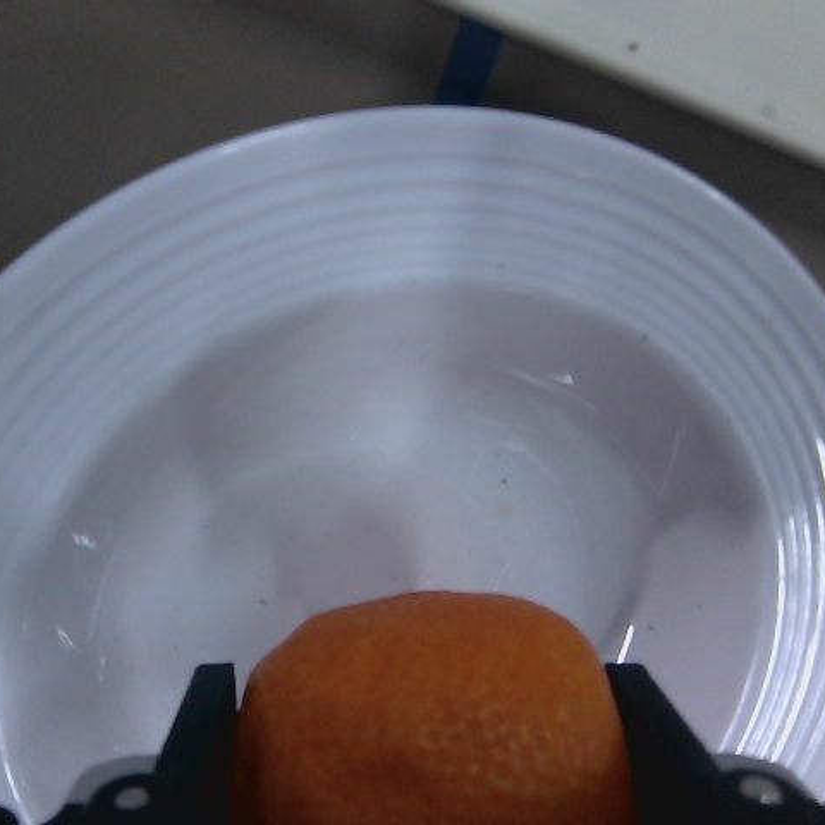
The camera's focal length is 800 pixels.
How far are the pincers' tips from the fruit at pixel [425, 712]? 4.0 centimetres from the fingertips.
